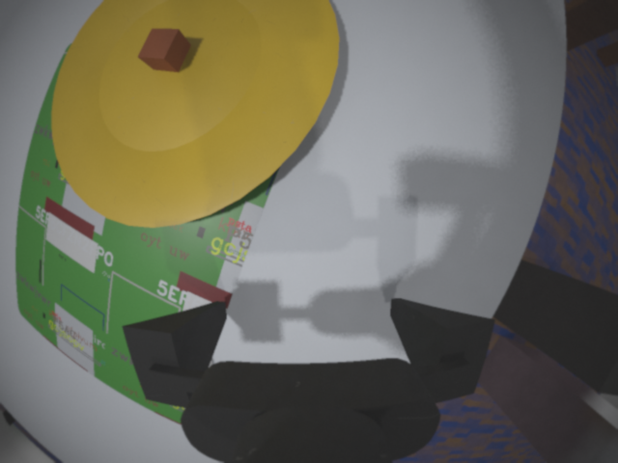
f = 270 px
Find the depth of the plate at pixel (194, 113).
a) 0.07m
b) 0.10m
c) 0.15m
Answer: c)
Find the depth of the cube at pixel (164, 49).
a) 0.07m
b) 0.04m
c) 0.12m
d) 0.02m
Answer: c)
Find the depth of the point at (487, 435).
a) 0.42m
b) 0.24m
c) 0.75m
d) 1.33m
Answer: d)
